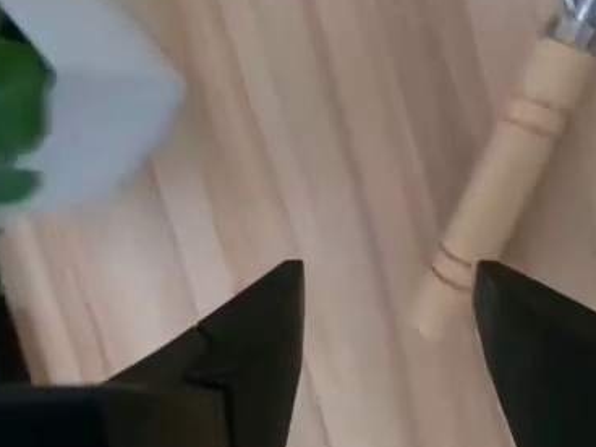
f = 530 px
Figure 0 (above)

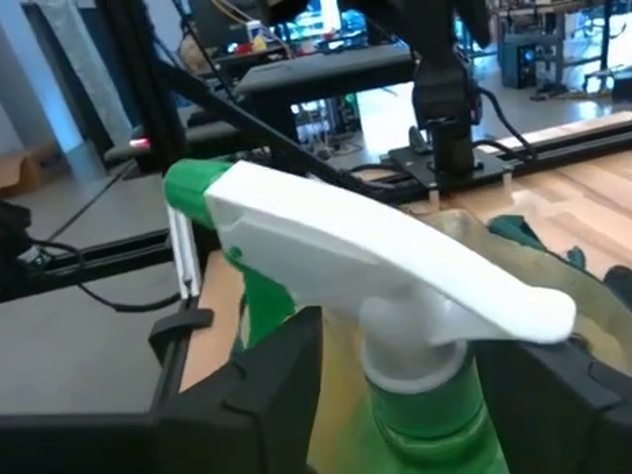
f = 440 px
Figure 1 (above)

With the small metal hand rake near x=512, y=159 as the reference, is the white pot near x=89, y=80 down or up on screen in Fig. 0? Up
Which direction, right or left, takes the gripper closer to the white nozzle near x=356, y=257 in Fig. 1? Left
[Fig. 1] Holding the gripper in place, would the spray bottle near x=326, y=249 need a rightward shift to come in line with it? Yes
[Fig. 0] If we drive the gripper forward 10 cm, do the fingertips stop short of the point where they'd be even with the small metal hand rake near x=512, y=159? No
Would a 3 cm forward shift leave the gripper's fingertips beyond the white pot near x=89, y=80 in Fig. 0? No
